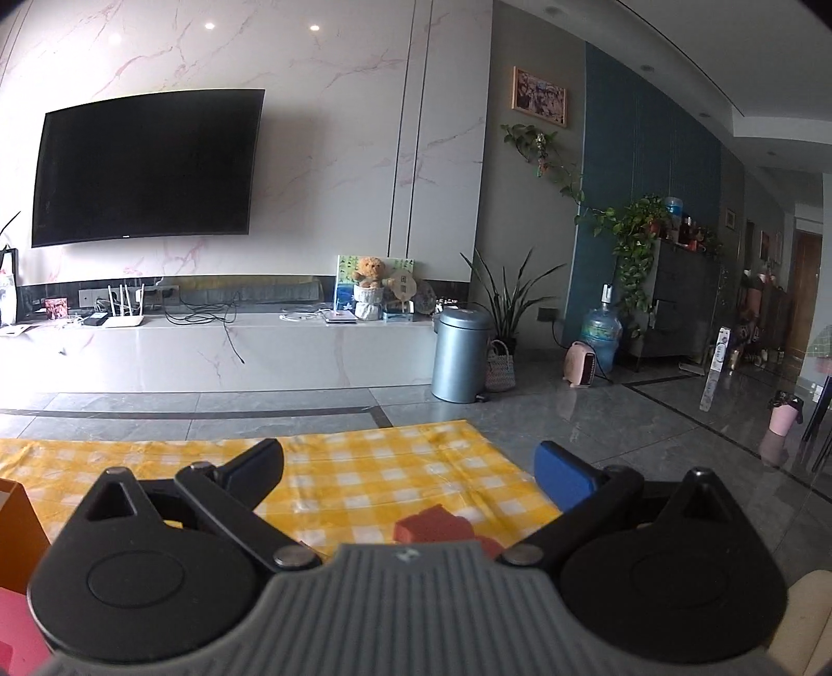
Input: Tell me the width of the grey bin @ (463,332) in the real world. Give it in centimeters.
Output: It's about 22.4 cm across.
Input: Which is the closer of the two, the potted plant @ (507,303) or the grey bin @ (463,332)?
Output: It looks like the grey bin is nearer.
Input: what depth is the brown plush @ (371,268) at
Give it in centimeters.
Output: Looks like 180.2 cm.
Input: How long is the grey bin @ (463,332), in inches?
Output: About 16.4 in, I think.
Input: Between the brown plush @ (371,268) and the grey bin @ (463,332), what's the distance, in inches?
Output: About 21.0 in, straight-line.
